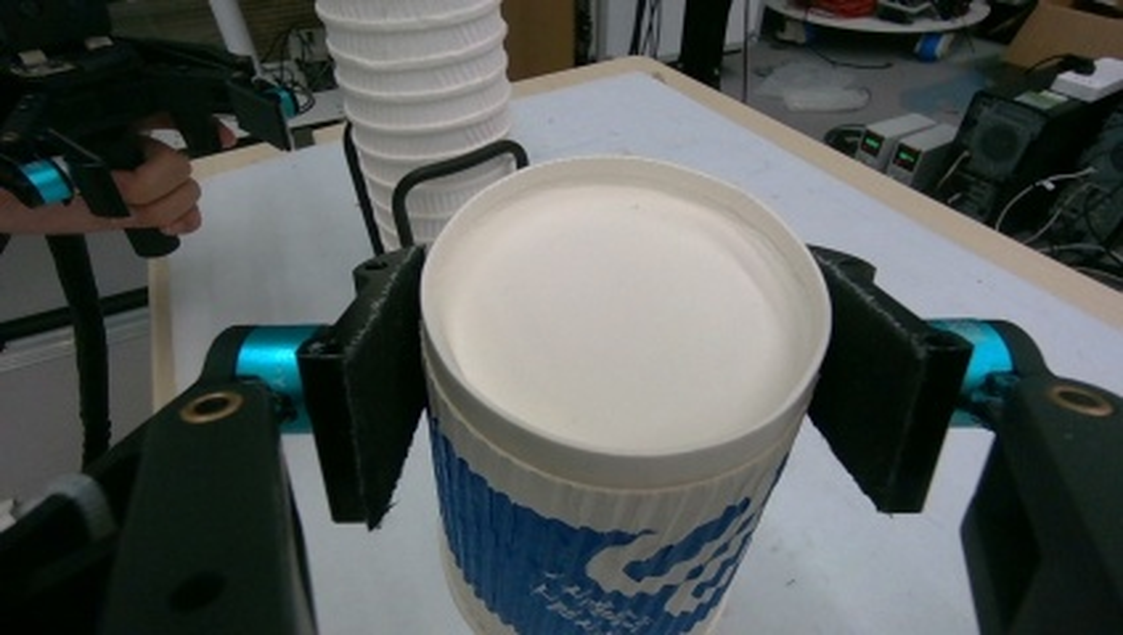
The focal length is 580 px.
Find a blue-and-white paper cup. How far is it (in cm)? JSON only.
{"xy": [626, 305], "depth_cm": 8.7}
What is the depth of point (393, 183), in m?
0.266
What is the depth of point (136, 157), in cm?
29.2
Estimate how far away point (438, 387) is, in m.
0.082
